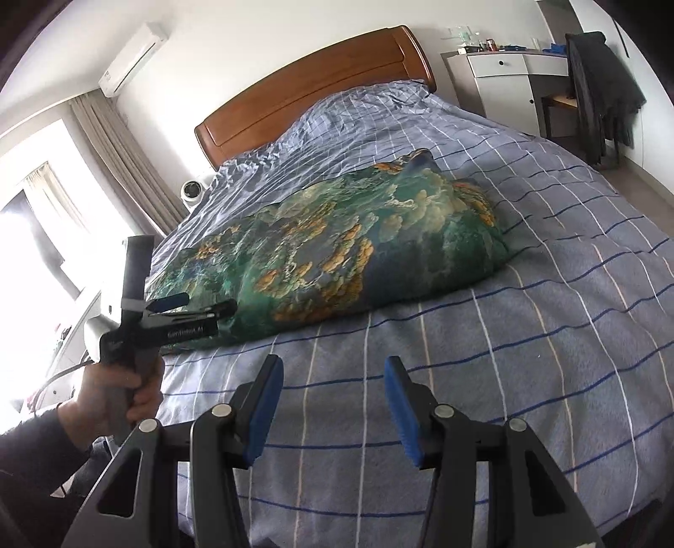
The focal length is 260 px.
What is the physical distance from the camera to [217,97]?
1479 millimetres

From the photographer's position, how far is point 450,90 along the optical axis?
1.314 metres

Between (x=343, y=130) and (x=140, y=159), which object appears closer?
(x=343, y=130)

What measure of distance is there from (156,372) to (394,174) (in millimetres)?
390

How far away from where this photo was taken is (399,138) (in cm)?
65.5

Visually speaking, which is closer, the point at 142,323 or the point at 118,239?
the point at 142,323

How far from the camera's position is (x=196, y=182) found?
1.983 metres

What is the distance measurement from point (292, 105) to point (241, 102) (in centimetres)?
41.3

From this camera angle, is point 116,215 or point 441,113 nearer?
point 441,113

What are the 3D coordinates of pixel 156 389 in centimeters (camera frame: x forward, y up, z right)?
(19.2, -9.3, -16.6)

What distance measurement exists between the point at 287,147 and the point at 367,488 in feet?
5.287

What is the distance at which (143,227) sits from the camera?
1.925m

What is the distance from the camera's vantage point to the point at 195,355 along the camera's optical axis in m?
0.294

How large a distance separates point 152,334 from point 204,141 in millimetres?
2163

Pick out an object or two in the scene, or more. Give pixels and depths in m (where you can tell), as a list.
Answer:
- green patterned garment (337, 253)
- bed (485, 337)
- wooden headboard (312, 84): 1.335 m

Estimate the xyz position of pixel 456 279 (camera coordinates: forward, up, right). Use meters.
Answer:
(0.202, 0.010, 0.106)

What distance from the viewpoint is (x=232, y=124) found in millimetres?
1569

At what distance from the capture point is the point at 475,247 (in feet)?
0.639
